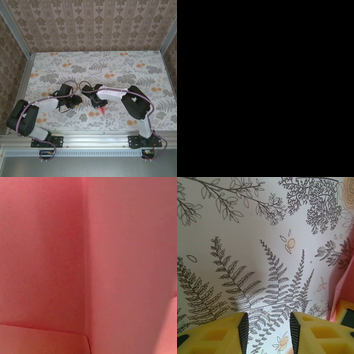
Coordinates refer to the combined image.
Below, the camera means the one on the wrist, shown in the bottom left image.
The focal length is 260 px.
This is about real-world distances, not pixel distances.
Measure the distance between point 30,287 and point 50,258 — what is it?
0.011m

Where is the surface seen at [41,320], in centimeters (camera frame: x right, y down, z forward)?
(-1.5, 1.8, 8.3)

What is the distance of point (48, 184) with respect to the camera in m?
0.074

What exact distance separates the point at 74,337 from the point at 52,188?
4.8 cm

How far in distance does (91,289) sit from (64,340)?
20 mm

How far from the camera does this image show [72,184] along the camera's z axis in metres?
0.075

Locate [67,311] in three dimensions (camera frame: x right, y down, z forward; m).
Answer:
(-0.007, 0.015, 0.084)

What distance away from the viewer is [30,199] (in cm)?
7.4

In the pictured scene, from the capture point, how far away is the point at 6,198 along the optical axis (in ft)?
0.239

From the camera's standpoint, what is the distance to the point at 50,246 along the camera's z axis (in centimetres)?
7.8

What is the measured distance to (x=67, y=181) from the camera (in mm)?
75

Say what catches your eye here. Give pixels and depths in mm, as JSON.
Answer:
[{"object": "paper plane", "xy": [77, 238], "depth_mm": 79}]

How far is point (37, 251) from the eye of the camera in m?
0.078

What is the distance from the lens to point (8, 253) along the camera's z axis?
77 mm
